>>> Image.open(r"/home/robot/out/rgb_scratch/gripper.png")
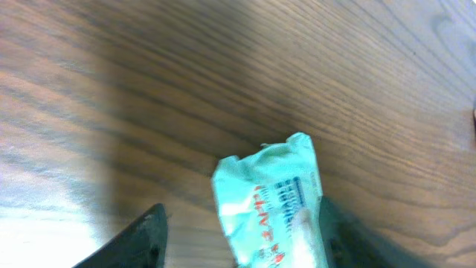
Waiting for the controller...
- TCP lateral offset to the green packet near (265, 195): 0.016 m to the right
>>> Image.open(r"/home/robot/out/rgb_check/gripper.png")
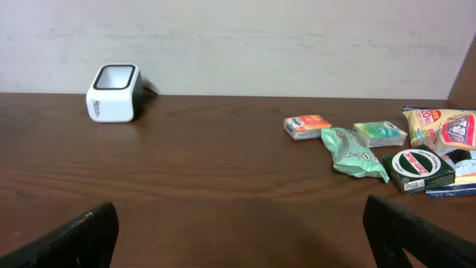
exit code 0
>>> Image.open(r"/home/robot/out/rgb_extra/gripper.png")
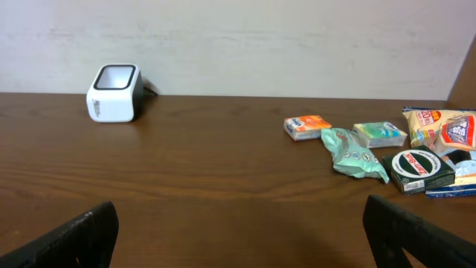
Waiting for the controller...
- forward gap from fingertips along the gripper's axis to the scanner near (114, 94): 0.365 m
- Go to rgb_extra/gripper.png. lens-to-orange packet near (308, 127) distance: 0.442 m
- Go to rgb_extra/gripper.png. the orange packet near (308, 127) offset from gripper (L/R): 0.130 m to the right
